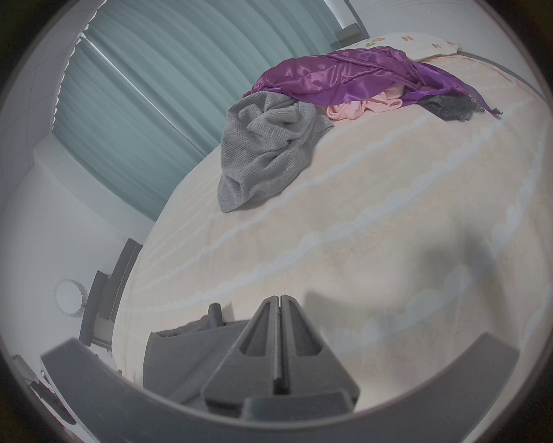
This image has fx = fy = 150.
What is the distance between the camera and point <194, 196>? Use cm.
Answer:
About 51.1 cm.
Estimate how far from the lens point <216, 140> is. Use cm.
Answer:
It's roughly 128.3 cm from the lens.
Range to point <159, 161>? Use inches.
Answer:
Close to 53.6 in.
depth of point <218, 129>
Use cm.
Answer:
It's 120.5 cm away.
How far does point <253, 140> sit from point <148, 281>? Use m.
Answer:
About 0.517 m.
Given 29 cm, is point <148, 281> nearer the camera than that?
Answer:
no
